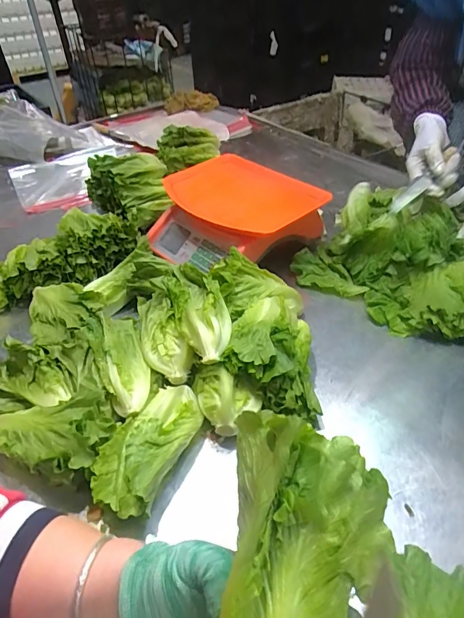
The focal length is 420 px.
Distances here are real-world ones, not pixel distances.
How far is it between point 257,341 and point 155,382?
159 millimetres

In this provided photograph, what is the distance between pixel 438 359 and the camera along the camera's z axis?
0.649m

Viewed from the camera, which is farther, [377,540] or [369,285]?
[369,285]

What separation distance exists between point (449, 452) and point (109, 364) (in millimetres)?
450

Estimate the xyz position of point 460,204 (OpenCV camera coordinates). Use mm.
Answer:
(437, -201, 799)

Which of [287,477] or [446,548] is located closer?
[287,477]

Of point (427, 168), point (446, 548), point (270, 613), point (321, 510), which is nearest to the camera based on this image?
point (270, 613)

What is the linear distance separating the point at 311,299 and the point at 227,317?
217mm

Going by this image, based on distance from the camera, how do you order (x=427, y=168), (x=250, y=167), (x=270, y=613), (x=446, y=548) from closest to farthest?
(x=270, y=613) < (x=446, y=548) < (x=427, y=168) < (x=250, y=167)

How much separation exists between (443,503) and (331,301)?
37.0 cm

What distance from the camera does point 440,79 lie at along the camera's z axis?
83.8 cm

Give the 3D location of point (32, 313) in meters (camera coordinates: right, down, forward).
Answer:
(-0.339, 0.008, 0.707)

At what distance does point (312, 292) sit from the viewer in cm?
77.6

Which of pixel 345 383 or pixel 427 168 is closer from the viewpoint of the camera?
pixel 345 383

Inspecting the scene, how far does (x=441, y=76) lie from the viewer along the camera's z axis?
84.3 cm

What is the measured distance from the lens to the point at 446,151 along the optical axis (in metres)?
0.739

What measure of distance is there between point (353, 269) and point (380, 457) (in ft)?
1.219

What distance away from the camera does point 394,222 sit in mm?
721

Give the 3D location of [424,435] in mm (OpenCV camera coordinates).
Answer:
(253, 166, 548)

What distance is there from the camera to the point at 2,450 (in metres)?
0.492

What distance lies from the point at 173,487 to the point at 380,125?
2.102m

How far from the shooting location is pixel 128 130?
141.0cm

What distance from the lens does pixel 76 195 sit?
42.20 inches
